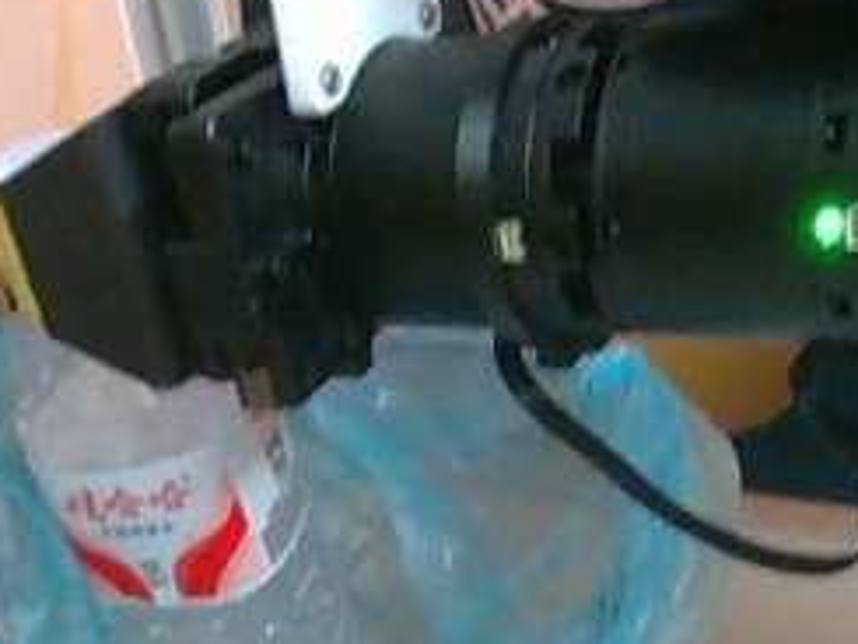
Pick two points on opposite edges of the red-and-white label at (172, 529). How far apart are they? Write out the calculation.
Real size: about 5.6 cm
Opposite edges: (78, 552), (279, 504)
Size in the image = sqrt((279 - 78)^2 + (552 - 504)^2) = 207 px
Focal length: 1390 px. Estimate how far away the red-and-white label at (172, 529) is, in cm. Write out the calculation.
Depth = focal length * real size / size in the image = 1390 * 5.6 / 207 = 37.6 cm
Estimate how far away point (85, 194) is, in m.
0.278
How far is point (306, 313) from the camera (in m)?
0.270
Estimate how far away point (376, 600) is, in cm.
51.3
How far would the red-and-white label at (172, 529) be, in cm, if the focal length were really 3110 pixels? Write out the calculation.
Depth = focal length * real size / size in the image = 3110 * 5.6 / 207 = 84.1 cm
